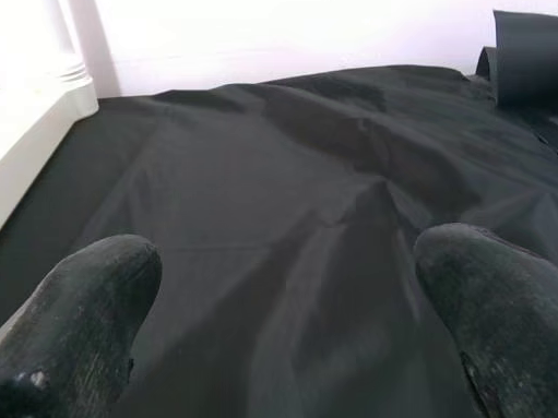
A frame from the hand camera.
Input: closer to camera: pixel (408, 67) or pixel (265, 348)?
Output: Pixel (265, 348)
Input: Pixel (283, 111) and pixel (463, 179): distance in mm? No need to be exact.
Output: 185 mm
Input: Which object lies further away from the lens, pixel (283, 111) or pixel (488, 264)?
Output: Pixel (283, 111)
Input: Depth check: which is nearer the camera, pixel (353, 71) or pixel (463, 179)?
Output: Pixel (463, 179)
